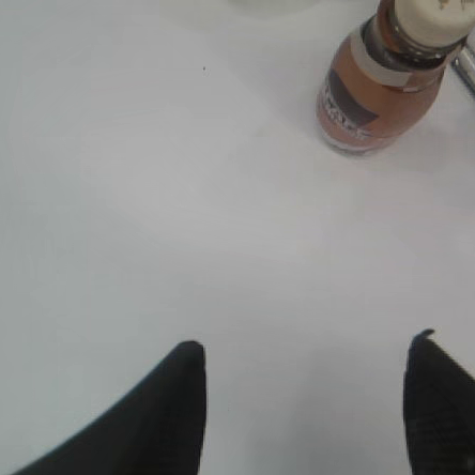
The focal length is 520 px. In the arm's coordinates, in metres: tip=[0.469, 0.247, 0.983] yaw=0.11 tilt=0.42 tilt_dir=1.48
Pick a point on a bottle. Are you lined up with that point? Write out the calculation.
Bottle: at (383, 80)
Spot straight below the gripper: (272, 301)
Gap right in the picture ~ 0.045 m
Gap up in the picture ~ 0.109 m
Picture right, in the arm's axes = (cos(yaw), sin(yaw)) = (cos(0.11), sin(0.11)) = (0.994, 0.110)
Picture up, in the arm's axes = (-sin(yaw), cos(yaw)) = (-0.110, 0.994)
Move = gap right * picture right + gap up * picture up = 0.045 * (0.994, 0.110) + 0.109 * (-0.110, 0.994) = (0.033, 0.113) m
Goal = tip + move = (0.469, 0.247) + (0.033, 0.113) = (0.502, 0.360) m
Distance to move = sqrt(0.033**2 + 0.113**2) = 0.118 m
Lined up (within 0.02 m)? 0.118 >= 0.02, so no
